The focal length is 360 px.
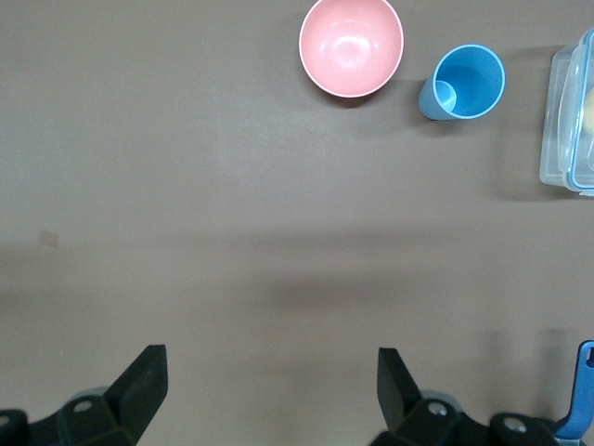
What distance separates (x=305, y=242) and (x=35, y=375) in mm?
512

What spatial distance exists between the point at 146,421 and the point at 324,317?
0.46 meters

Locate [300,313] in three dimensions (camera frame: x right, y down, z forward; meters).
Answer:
(0.001, 0.142, 0.575)

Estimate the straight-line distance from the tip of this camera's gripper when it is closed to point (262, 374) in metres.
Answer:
0.47

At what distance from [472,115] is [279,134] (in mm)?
262

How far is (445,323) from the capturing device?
0.57m

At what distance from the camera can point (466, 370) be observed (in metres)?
0.58

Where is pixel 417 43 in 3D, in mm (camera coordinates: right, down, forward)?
(170, -262, 516)

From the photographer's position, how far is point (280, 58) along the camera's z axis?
52.3 centimetres

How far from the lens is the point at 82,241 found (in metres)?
0.57

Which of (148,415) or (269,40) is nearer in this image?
(148,415)

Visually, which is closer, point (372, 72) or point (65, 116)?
point (372, 72)

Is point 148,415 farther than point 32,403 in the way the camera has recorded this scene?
No

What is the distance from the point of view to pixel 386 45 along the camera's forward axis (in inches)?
19.31

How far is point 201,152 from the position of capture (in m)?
0.55

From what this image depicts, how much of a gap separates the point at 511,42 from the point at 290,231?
1.387 feet

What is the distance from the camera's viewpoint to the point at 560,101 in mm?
497

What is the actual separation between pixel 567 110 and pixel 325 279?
408 mm

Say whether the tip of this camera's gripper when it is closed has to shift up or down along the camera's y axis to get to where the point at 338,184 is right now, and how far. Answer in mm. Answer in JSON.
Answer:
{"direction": "up", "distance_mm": 120}

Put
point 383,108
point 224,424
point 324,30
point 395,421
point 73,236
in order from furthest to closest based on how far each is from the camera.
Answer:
point 224,424 → point 73,236 → point 383,108 → point 324,30 → point 395,421

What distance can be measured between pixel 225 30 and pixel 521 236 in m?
0.54

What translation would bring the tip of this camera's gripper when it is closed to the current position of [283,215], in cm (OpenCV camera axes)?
(-1.4, -7.4, 39.0)

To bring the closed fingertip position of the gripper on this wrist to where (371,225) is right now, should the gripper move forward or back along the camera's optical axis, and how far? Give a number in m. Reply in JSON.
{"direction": "forward", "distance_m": 0.389}

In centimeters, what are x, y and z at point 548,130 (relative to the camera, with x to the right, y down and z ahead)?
(36.3, -13.7, 52.0)

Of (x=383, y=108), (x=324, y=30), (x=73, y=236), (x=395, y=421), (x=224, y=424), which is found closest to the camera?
(x=395, y=421)

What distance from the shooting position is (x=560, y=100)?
1.636 feet

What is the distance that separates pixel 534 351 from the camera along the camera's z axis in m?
0.57
